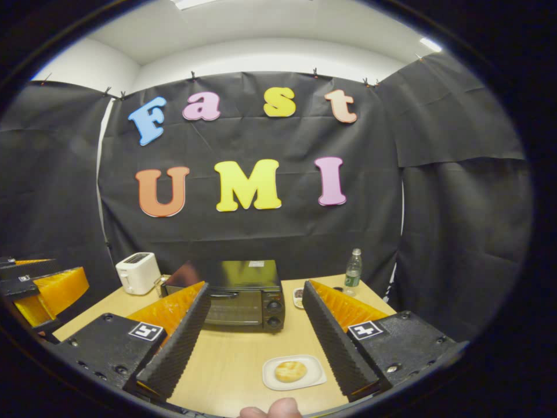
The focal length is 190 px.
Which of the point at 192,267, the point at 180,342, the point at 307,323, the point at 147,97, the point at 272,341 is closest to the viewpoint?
the point at 180,342

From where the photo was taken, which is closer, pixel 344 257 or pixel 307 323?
pixel 307 323

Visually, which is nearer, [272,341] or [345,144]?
[272,341]

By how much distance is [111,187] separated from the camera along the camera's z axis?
2.391ft

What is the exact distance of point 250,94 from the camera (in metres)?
0.93

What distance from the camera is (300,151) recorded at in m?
1.01

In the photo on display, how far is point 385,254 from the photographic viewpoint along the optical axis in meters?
1.00

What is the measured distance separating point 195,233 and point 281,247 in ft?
1.56

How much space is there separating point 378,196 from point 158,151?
1.32 meters

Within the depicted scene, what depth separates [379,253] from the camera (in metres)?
1.00

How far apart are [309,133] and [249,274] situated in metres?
0.91

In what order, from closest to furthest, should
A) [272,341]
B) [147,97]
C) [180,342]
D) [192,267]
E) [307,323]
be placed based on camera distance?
1. [180,342]
2. [272,341]
3. [307,323]
4. [192,267]
5. [147,97]

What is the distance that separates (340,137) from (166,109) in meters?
1.09

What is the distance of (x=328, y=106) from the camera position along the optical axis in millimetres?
998

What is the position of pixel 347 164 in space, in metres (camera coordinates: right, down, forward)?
(0.412, -0.295, 1.015)

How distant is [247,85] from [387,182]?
1.10 metres

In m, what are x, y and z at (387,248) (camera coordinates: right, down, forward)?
(0.700, 0.273, 0.998)

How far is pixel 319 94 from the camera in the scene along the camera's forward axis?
0.99 m

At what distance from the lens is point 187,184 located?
0.91 metres

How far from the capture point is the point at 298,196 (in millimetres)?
1012

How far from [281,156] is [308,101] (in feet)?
1.57

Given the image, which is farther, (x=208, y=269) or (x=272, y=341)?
(x=208, y=269)

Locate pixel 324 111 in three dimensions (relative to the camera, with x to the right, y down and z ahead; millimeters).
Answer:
(310, -697, 999)
